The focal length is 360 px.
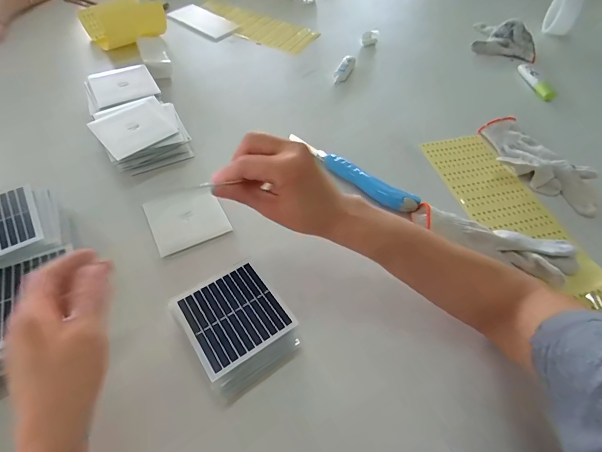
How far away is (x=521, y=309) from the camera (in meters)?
0.32

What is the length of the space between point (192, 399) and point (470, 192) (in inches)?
17.00

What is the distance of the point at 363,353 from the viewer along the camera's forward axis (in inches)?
15.11

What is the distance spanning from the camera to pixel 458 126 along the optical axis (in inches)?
34.73

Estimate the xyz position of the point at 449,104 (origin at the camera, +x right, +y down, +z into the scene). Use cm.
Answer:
(36.3, -29.9, 88.1)

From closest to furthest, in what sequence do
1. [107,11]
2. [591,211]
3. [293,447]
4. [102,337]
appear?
[102,337] < [293,447] < [591,211] < [107,11]

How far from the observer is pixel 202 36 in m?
0.74

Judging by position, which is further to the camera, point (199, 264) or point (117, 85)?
point (117, 85)

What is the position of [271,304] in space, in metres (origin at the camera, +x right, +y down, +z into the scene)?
(-0.028, 0.074, 0.352)

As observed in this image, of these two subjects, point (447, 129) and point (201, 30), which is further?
point (447, 129)

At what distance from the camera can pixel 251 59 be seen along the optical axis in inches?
28.92

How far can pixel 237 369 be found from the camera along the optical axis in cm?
32.0

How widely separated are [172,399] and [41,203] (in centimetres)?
25.0

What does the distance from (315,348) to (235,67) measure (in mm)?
590

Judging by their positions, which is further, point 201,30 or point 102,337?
point 201,30

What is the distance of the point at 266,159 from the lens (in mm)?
292

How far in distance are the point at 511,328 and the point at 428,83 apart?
29.52 inches

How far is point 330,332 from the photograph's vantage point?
1.295 feet

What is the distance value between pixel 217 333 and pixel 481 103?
2.528 feet

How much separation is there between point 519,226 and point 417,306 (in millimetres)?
219

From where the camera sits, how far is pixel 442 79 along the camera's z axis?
2.873ft

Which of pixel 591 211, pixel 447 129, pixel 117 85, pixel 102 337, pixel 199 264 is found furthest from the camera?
pixel 447 129

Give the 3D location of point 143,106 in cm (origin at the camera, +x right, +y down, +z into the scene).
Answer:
(-22.8, -17.3, 50.8)
